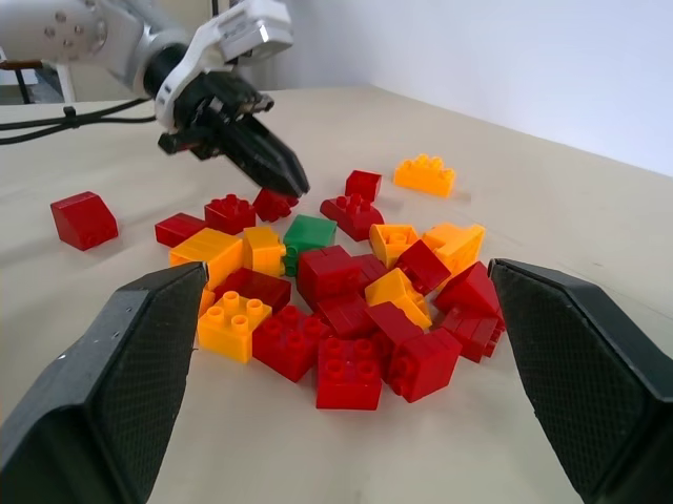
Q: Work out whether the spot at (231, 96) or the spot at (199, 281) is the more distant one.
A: the spot at (231, 96)
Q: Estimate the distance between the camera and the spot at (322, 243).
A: 28.8 cm
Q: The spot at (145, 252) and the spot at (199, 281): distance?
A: 23.7 cm
